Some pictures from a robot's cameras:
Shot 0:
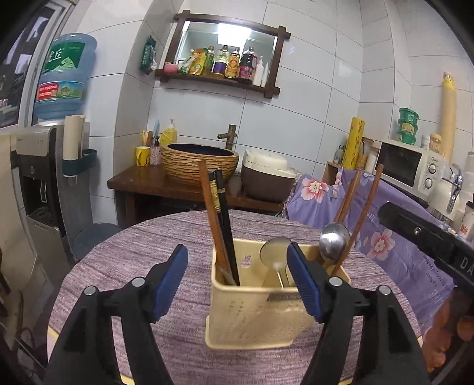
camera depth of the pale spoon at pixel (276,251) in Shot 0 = 0.172 metres
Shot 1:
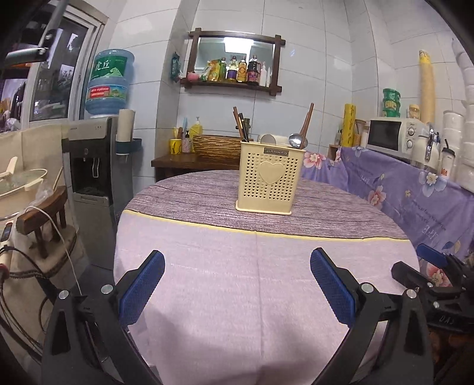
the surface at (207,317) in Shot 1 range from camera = 0.157 metres
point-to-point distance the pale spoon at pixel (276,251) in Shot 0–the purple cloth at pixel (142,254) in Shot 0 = 0.288 metres
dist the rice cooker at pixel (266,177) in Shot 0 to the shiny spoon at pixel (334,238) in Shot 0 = 0.533 metres
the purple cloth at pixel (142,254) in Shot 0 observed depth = 0.327 metres
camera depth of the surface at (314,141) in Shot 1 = 1.376 metres
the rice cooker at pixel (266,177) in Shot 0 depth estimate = 0.698 metres
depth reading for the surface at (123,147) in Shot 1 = 0.756 metres
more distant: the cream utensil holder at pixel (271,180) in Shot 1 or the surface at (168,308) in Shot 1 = The cream utensil holder at pixel (271,180) in Shot 1
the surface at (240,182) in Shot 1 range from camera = 0.393 metres
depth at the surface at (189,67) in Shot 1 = 1.111 metres
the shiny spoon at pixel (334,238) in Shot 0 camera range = 0.179 metres
